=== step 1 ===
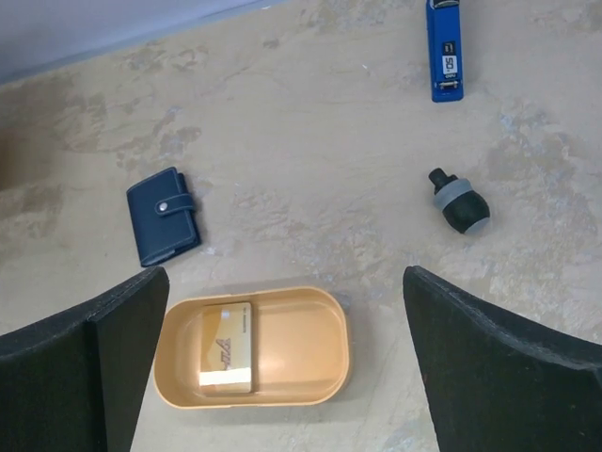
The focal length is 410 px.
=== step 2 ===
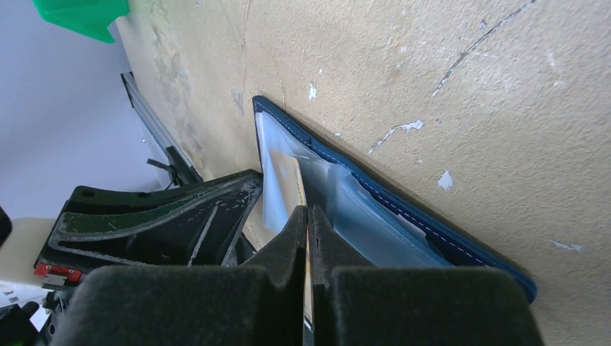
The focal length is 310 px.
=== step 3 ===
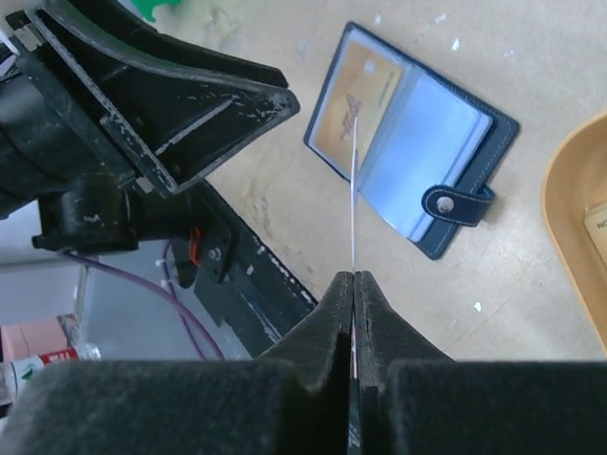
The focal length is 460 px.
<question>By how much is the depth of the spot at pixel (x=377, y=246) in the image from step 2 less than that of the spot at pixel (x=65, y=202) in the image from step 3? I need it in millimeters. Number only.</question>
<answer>301</answer>
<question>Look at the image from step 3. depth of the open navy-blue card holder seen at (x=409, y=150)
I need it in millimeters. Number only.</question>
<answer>296</answer>
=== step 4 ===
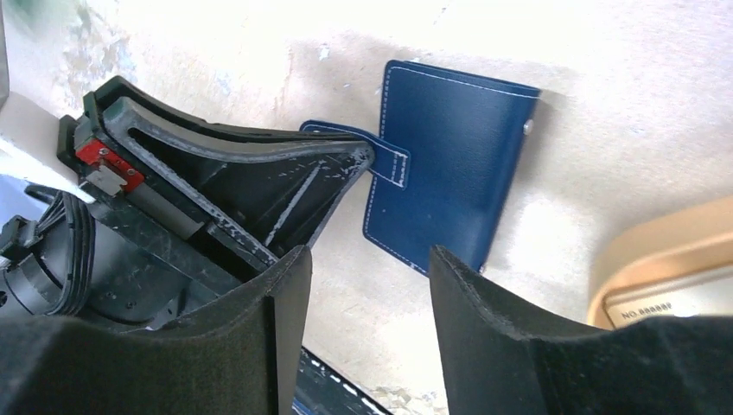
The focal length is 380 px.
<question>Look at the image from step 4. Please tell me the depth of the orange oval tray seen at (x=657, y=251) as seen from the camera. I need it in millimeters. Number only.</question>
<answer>134</answer>
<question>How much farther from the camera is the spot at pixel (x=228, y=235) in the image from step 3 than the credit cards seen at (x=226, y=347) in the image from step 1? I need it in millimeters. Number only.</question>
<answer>83</answer>
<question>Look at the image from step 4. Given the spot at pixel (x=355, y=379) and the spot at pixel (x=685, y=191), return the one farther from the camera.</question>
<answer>spot at pixel (x=355, y=379)</answer>
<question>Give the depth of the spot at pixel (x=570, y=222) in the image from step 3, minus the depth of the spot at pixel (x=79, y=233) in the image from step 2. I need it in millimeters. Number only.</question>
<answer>35</answer>
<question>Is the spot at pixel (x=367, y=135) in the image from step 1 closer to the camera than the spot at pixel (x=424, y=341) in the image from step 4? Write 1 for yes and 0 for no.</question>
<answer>0</answer>
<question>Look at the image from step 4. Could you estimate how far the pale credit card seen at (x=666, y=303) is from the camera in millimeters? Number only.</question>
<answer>166</answer>
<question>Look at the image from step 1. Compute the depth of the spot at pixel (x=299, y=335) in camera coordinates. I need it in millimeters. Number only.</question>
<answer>398</answer>
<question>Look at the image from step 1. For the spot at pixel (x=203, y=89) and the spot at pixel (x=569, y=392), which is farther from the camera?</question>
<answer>spot at pixel (x=203, y=89)</answer>
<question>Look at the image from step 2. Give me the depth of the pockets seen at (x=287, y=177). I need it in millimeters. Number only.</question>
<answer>179</answer>
